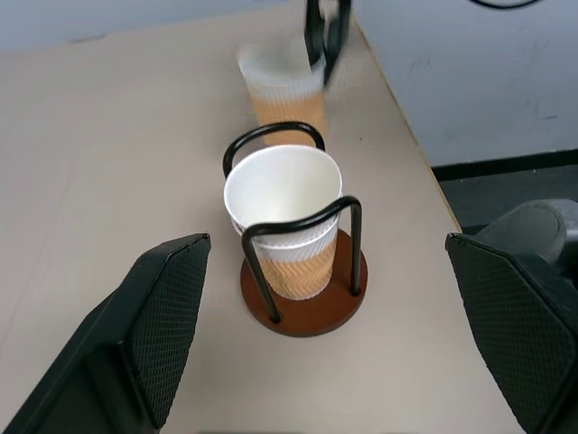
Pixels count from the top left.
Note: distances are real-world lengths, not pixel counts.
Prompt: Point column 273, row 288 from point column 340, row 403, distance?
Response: approximately 9.3 centimetres

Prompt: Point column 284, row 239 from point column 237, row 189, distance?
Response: approximately 5.3 centimetres

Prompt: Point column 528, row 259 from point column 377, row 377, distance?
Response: approximately 19.4 centimetres

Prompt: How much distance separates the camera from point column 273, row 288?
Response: approximately 27.8 centimetres

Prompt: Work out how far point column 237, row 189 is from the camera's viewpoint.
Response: approximately 22.8 centimetres

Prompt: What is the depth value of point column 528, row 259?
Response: approximately 7.5 centimetres

